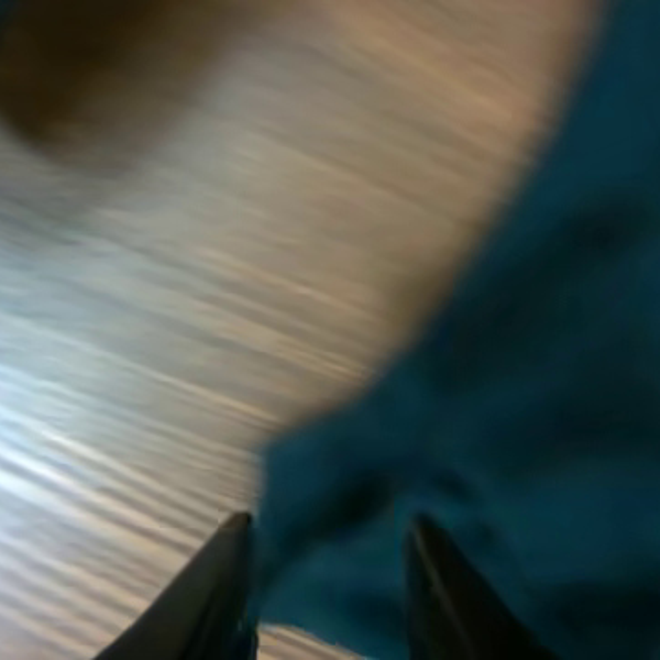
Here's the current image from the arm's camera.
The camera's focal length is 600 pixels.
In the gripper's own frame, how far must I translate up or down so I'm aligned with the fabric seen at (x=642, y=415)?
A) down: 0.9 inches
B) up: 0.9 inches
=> A) down: 0.9 inches
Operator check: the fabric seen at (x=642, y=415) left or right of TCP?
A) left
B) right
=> B) right
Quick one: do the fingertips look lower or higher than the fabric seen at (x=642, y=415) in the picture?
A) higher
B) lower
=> B) lower
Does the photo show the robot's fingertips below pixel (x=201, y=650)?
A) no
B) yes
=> A) no
